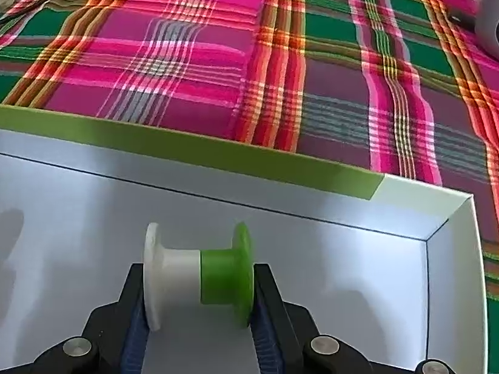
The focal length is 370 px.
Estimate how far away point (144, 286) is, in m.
0.098
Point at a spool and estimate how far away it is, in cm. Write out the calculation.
Position in the image: (217, 277)
Opposite edges: (144, 277), (253, 277)
Span in the image = 253 - 144 = 109 px
Actual span: about 2.9 cm
Distance from the camera = focal length * actual span / span in the image = 370 * 2.9 / 109 = 9.8 cm
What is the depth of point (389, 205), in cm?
12.3
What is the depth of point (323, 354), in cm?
7.3
